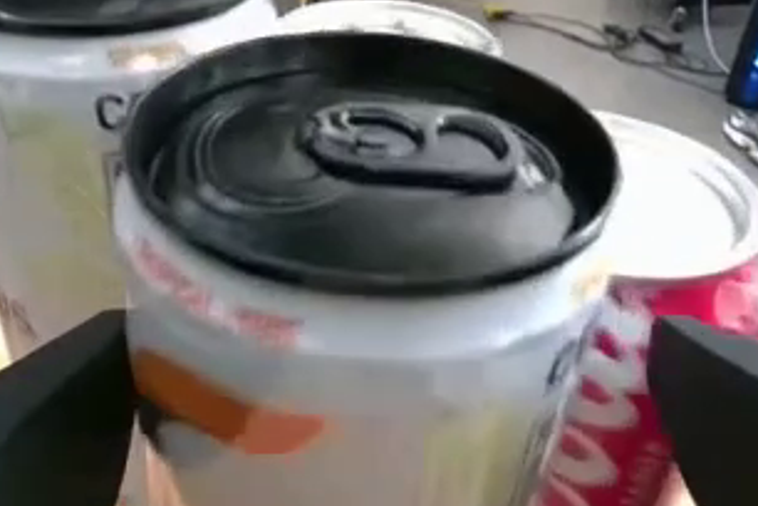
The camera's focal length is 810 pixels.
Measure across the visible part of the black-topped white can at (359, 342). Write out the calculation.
Real size: about 4.8 cm
Edge pixels: (130, 342), (588, 342)
Size in the image = 588 - 130 = 458 px
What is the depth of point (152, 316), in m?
0.080
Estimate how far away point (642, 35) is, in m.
3.006
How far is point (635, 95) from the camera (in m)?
2.661
